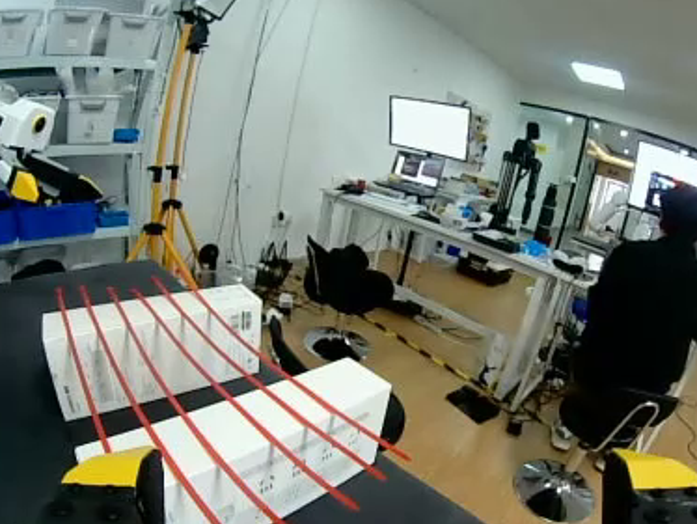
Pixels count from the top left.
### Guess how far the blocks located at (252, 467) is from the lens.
I'd say 25.4 cm.

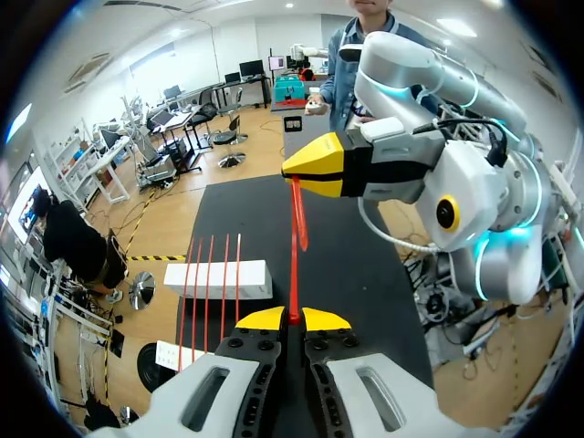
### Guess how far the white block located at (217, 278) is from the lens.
I'd say 41.2 cm.

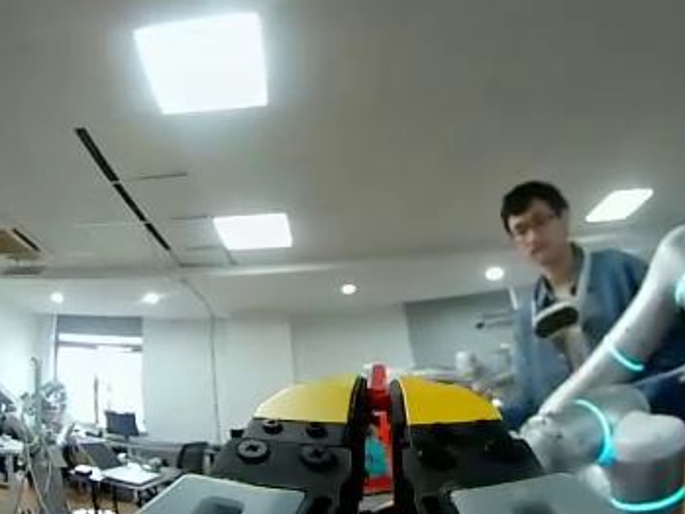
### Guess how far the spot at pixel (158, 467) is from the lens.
I'd say 234.5 cm.

